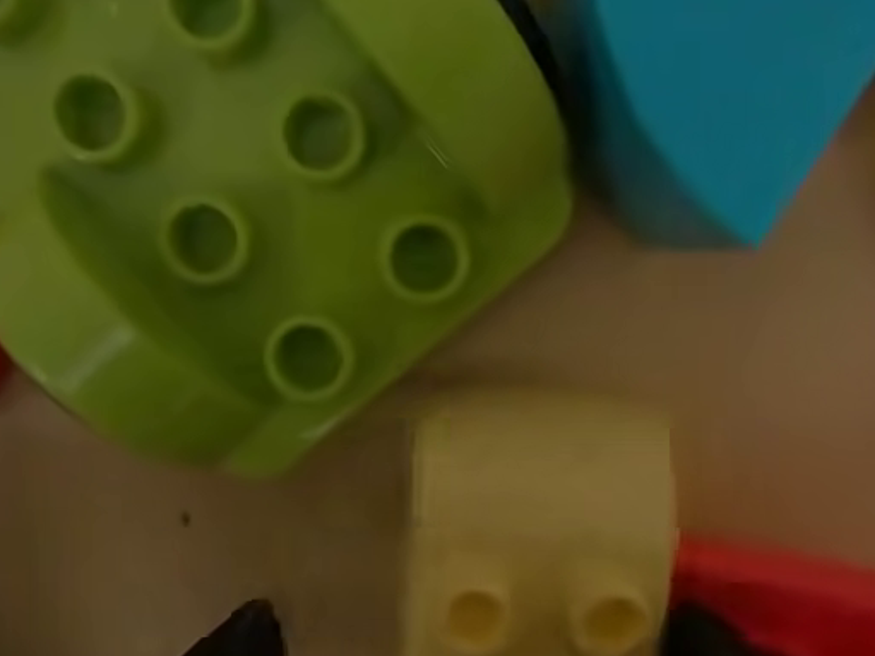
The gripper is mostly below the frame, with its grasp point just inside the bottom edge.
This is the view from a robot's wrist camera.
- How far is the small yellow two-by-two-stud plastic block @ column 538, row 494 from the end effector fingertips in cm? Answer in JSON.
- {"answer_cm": 3}
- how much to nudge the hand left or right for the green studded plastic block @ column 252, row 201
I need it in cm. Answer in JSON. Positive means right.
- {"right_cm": -2}
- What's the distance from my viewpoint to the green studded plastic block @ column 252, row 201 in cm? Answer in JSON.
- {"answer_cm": 7}
